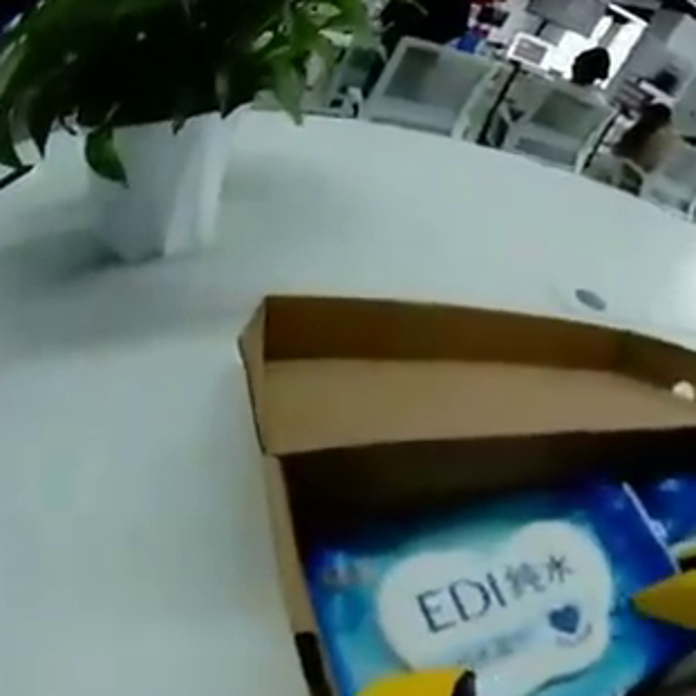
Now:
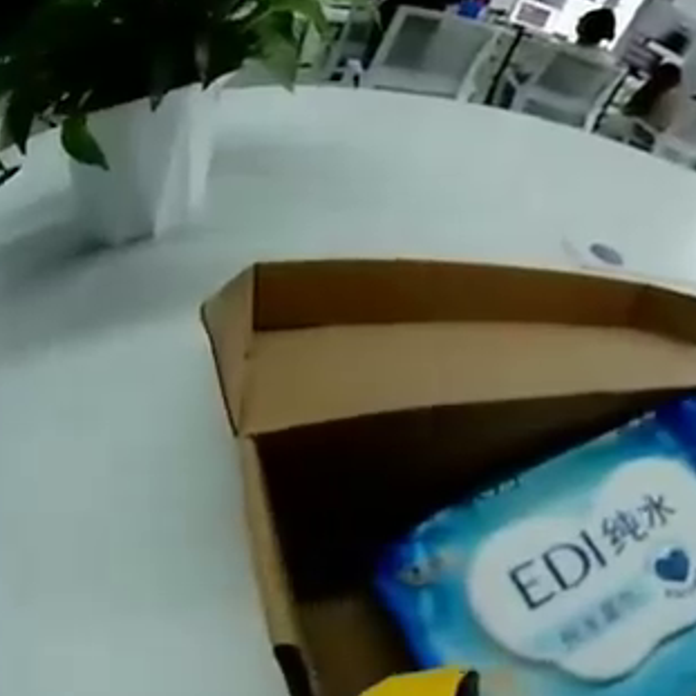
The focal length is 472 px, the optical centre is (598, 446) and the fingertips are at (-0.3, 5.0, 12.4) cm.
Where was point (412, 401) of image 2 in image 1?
[417, 433]
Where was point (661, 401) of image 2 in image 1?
[634, 443]
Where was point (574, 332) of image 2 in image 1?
[559, 373]
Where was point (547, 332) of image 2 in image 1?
[535, 373]
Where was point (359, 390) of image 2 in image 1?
[369, 419]
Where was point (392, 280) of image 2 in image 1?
[396, 320]
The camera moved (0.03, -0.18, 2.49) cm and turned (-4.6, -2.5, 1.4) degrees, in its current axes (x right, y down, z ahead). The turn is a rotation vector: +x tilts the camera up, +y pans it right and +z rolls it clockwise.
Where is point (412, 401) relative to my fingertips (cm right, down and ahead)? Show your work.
Same point in image 1: (417, 433)
Lens distortion: small
Corrected for the turn = (417, 433) rotated by (4.6, 2.5, -1.4) degrees = (439, 400)
Parallax in x = 439 - 412 = 27 px
Pixels from centre = 439 - 598 = -159 px
Depth = (focal length * move right - pixels from centre * move ahead) / parallax = (472 * 0.03 - (-159) * 2.49) / 27 = (14.16 - (-395.91)) / 27 = 410.07 / 27 = 15.2 cm
Right of the camera ≈ -6.3 cm
Down from the camera ≈ -1.5 cm
From the fingertips = (right, down, depth) - fingertips = (-6.3, -1.5, 15.2) - (-0.3, 5.0, 12.4) = (-6.0, -6.5, 2.8) cm
Between the fingers? no
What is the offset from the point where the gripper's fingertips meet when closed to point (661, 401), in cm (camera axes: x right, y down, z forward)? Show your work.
Same point in image 1: (634, 443)
Lens distortion: small
Corrected for the turn = (634, 443) rotated by (4.6, 2.5, -1.4) degrees = (654, 404)
Parallax in x = 654 - 661 = -7 px, too small to triangulate
Estimated depth ≈ 22.0 cm
Right of the camera = (x - centre x) * depth / focal length = (661 - 598) * 22.0 / 472 = 2.9 cm
Down from the camera = (y - centre y) * depth / focal length = (401 - 446) * 22.0 / 472 = -2.1 cm
From the fingertips = (right, down, depth) - fingertips = (2.9, -2.1, 22.0) - (-0.3, 5.0, 12.4) = (3.2, -7.1, 9.6) cm
Between the fingers? no
